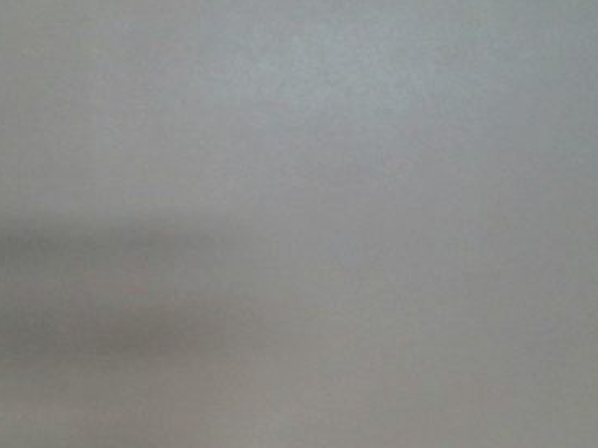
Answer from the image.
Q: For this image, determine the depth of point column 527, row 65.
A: Roughly 634 millimetres.
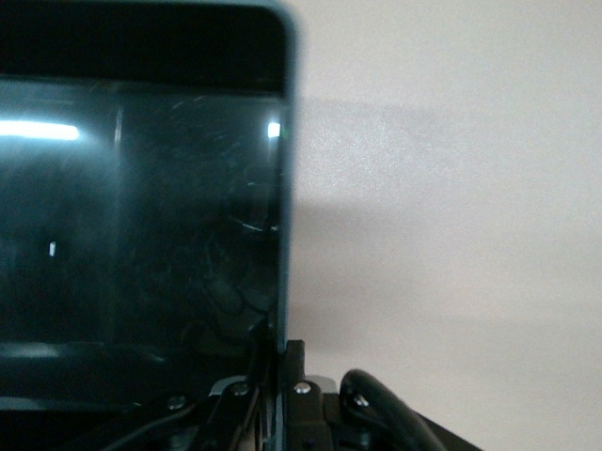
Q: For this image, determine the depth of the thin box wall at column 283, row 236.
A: Roughly 243 millimetres.
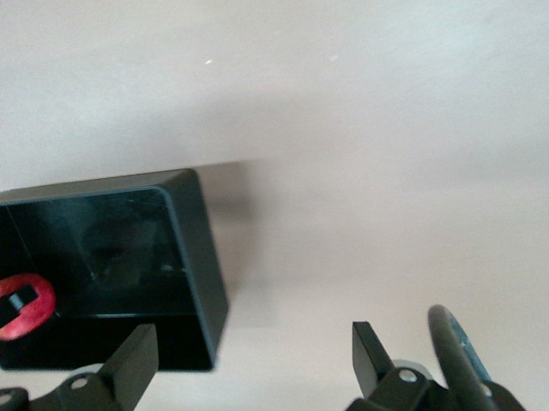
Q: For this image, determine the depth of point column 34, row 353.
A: Roughly 437 millimetres.
